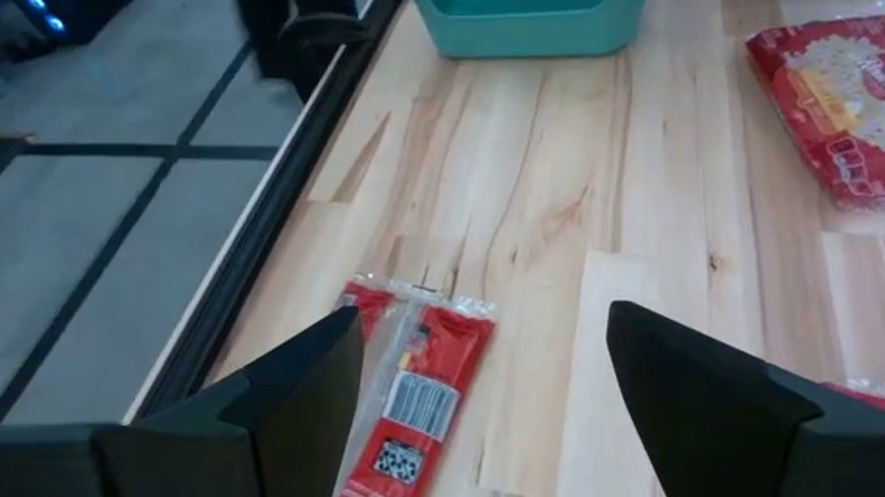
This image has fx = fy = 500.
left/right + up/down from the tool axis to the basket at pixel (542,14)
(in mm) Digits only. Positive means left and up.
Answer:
(-72, 87)
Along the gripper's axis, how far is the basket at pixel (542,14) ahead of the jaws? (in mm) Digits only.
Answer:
340
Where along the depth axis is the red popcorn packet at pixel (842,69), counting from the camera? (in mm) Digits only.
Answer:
336
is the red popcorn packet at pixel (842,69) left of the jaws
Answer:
no
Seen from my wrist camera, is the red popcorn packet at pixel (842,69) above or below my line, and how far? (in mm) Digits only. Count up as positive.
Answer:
48
